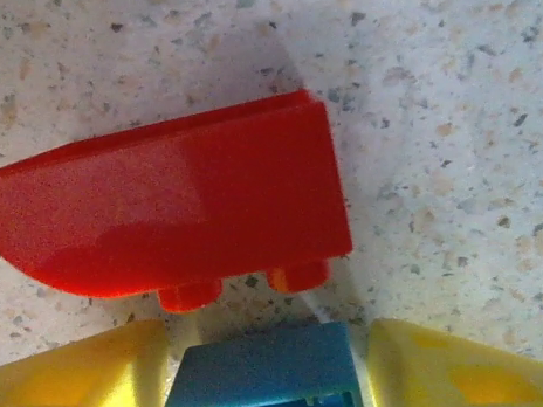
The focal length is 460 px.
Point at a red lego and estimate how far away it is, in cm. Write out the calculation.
Pixel: (171, 207)
Edges: (6, 258), (339, 181)
Size in the image = √((339 − 6)² + (258 − 181)²) = 342 px
Physical size ≈ 4.4 cm
Depth = focal length × physical size / size in the image = 460 × 4.4 / 342 = 5.9 cm
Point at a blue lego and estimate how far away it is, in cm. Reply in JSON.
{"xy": [280, 388], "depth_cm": 7.3}
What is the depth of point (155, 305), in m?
0.09
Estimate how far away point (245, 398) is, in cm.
7.2
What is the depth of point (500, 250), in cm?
8.8
